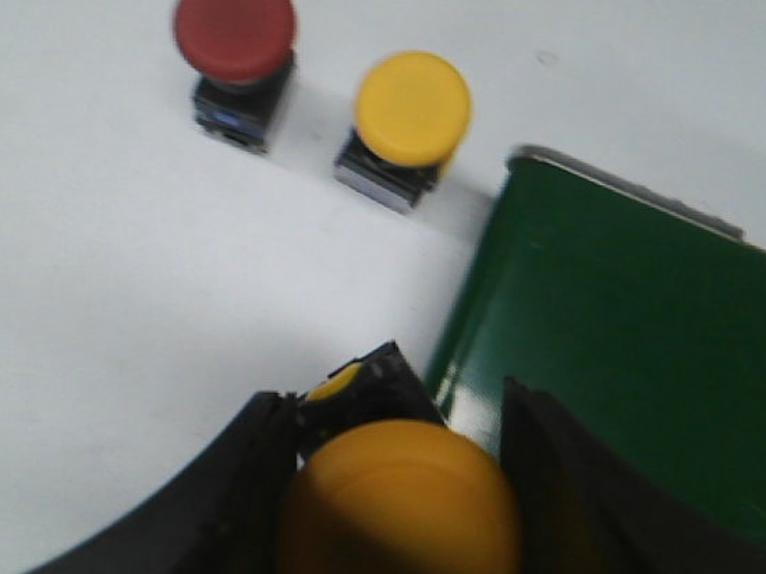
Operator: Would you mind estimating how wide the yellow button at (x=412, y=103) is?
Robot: I'd say 3.7 cm.
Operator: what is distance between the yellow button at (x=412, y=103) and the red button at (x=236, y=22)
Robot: Estimated: 6.1 cm.
